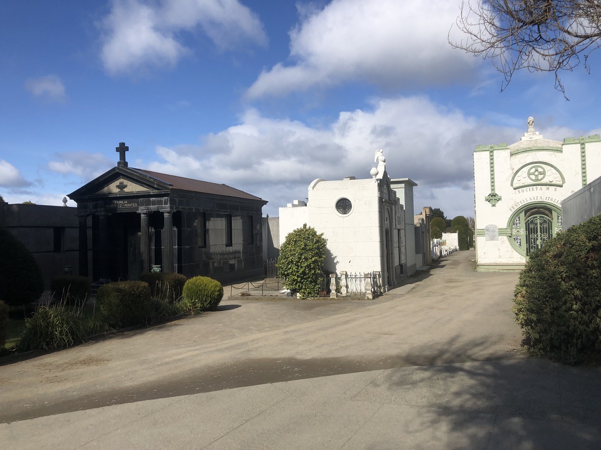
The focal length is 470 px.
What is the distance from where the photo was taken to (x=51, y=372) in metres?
8.12

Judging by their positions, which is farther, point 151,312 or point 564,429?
point 151,312

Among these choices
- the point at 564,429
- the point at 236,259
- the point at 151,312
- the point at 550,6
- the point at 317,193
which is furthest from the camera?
the point at 236,259

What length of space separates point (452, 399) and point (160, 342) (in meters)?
6.62

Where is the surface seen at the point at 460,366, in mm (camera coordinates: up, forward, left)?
(-2149, 7090, -2430)

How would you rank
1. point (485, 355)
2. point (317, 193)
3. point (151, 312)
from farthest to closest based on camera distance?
1. point (317, 193)
2. point (151, 312)
3. point (485, 355)

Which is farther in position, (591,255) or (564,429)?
(591,255)

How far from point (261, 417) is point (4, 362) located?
246 inches

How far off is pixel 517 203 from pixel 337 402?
21.3 metres

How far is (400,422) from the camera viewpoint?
202 inches

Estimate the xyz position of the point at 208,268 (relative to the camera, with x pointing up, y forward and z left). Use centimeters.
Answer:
(-188, 2030, 402)

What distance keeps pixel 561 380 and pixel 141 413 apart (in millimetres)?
5460

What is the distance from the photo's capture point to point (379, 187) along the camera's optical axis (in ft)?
58.3

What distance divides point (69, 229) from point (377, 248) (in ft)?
49.1

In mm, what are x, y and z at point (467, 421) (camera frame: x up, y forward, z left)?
(-2124, 5031, -1800)

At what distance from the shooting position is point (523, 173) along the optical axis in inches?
941

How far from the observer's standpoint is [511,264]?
23.8 meters

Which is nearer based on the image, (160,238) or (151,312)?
(151,312)

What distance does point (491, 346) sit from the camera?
845 cm

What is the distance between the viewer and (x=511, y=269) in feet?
78.1

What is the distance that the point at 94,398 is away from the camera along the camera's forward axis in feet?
21.7

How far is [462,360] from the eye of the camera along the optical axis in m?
7.53

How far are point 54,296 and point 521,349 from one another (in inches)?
549
